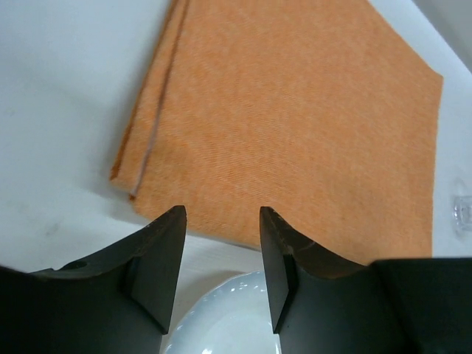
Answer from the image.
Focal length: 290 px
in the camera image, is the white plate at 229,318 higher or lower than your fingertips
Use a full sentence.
In the camera image, the white plate at 229,318 appears lower than the fingertips.
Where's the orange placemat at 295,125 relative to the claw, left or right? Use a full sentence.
To center on the orange placemat at 295,125, the arm must translate right.
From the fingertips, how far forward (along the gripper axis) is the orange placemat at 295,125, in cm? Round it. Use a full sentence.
Along where the gripper points, the separation between its tips and the orange placemat at 295,125 is 17 cm.
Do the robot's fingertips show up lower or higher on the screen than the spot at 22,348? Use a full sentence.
The robot's fingertips are higher in the image.
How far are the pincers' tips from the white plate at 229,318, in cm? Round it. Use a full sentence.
Measured at the fingertips, my distance to the white plate at 229,318 is 15 cm.
